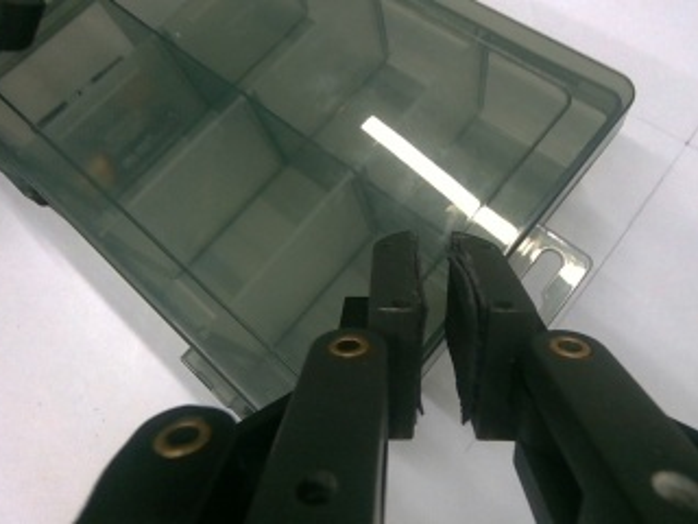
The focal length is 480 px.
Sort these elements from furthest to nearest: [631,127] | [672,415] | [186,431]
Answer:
1. [631,127]
2. [672,415]
3. [186,431]

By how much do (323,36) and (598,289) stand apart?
0.128 metres

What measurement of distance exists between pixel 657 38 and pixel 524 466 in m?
0.193

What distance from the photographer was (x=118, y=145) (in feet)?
0.626

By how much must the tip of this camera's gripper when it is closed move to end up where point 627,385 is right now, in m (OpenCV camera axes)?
(0.017, 0.010, -0.052)

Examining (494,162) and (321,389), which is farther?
(494,162)

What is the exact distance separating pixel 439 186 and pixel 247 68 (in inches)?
3.97

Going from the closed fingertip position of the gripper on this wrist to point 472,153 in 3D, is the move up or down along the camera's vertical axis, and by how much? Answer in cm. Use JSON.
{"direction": "up", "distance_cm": 4.8}

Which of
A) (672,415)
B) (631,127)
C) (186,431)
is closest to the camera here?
(186,431)

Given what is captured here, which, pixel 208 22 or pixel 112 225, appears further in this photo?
pixel 208 22

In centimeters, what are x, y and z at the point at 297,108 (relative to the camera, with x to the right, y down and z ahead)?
(-1.9, -5.7, 17.9)

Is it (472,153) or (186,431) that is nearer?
(186,431)

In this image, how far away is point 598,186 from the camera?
0.542 feet

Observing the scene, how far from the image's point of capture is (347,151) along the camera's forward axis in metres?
0.189

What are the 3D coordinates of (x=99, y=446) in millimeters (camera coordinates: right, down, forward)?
(-84, 63, 169)

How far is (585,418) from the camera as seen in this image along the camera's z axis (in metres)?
0.054

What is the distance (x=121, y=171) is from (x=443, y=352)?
145 millimetres

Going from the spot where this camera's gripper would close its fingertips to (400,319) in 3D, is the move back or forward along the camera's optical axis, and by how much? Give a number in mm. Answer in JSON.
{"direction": "back", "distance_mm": 32}

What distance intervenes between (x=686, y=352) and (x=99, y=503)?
0.527 feet

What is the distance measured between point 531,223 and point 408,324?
0.203 ft

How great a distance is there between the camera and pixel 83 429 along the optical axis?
17.2 centimetres

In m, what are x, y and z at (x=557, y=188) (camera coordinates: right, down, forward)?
(0.057, -0.020, 0.124)

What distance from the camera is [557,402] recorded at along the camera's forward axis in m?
0.059

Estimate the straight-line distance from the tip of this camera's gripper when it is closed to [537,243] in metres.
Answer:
0.071

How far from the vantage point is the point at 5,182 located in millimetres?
218

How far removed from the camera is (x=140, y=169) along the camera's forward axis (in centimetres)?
20.2

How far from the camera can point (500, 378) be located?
78mm
